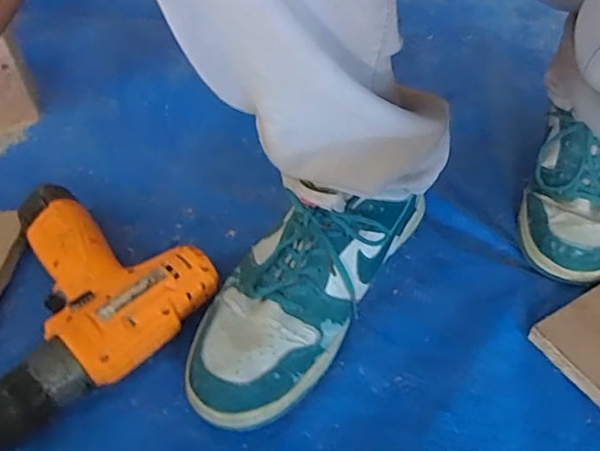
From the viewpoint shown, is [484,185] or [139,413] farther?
[484,185]

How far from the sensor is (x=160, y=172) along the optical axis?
60.4 centimetres

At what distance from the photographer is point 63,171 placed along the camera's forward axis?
0.611m

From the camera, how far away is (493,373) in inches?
15.88

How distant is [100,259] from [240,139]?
8.67 inches

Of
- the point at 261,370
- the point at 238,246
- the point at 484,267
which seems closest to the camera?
the point at 261,370

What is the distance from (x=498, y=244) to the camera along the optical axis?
48.7cm

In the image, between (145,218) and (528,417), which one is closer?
(528,417)

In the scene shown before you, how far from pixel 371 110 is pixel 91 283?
0.276m

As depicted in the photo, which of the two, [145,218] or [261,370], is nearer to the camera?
[261,370]

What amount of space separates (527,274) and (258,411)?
0.826 feet

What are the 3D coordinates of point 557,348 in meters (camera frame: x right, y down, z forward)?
(0.193, 0.091, 0.394)

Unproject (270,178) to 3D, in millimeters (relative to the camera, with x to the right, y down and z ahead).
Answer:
(-29, -51, 580)

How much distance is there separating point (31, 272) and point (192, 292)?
17.5 cm

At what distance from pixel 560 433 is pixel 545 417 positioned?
0.013m

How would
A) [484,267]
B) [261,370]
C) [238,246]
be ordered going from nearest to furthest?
[261,370]
[484,267]
[238,246]

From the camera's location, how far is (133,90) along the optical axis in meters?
0.711

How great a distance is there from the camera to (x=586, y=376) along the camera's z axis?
37.7 centimetres

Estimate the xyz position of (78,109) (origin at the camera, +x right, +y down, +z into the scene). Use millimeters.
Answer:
(-268, -145, 691)

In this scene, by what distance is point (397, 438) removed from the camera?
0.377 metres

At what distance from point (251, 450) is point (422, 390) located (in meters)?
0.126

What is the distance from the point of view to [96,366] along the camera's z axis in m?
0.408

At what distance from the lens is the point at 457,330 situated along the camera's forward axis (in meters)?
0.428
